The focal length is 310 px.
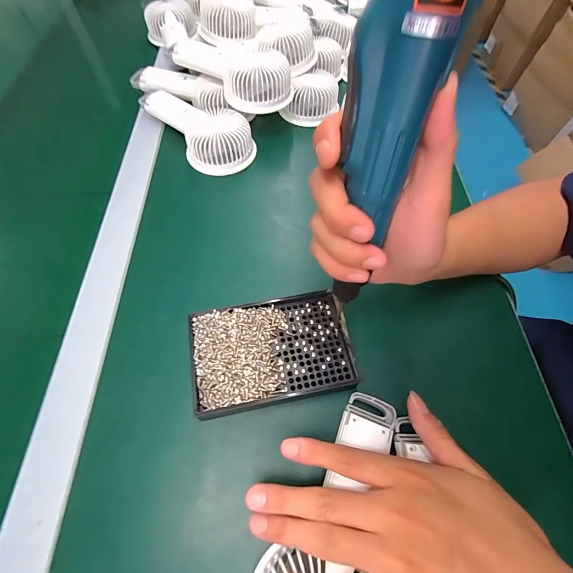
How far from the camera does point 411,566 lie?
0.557 feet

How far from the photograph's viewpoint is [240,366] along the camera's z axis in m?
0.260

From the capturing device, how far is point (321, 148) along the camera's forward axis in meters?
0.164

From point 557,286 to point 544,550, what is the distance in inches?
14.40

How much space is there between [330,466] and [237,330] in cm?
12.9

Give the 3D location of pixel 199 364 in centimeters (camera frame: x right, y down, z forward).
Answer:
(-7.3, 6.6, 26.0)

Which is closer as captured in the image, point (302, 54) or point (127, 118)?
point (302, 54)

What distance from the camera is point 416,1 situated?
117 mm

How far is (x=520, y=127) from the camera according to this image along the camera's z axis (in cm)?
150.1

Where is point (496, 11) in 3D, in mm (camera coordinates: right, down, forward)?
(1109, -1450, 1632)

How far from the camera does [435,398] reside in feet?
1.084

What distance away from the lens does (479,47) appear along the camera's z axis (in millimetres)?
1797

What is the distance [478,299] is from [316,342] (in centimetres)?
18.9

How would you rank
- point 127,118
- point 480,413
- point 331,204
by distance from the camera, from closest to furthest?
point 331,204 < point 480,413 < point 127,118

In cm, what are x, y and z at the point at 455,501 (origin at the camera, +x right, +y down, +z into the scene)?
(10.1, 12.8, 18.5)

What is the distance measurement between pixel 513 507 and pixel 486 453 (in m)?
0.125

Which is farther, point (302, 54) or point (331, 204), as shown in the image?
point (302, 54)

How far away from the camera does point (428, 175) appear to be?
0.170 meters

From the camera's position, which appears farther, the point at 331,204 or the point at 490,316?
the point at 490,316

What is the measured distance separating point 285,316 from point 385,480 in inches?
5.81

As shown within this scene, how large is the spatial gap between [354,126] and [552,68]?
183.1 cm

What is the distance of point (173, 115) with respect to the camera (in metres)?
0.406

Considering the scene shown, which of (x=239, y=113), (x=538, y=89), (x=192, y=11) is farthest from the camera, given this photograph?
(x=538, y=89)
